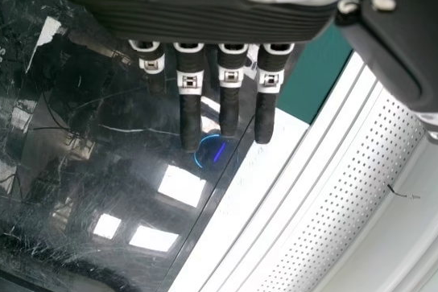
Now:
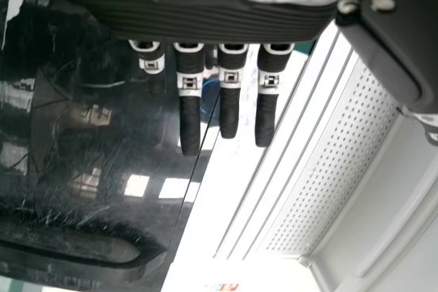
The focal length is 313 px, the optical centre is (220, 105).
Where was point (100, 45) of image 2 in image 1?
[125, 90]
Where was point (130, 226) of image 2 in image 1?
[118, 273]
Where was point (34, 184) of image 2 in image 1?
[27, 213]
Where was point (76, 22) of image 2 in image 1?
[106, 63]
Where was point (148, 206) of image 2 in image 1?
[140, 256]
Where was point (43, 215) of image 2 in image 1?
[30, 246]
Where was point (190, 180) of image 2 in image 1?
[187, 237]
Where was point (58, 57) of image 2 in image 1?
[81, 93]
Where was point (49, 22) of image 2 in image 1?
[79, 56]
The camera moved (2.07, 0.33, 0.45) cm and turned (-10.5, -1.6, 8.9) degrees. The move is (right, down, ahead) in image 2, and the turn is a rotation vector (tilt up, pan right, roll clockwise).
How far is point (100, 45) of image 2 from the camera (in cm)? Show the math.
In image 1: (125, 90)
Lens distortion: too large to triangulate
Depth ~ 21.8 cm
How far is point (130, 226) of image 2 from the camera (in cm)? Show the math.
In image 1: (118, 273)
Lens distortion: too large to triangulate
Depth ~ 28.9 cm
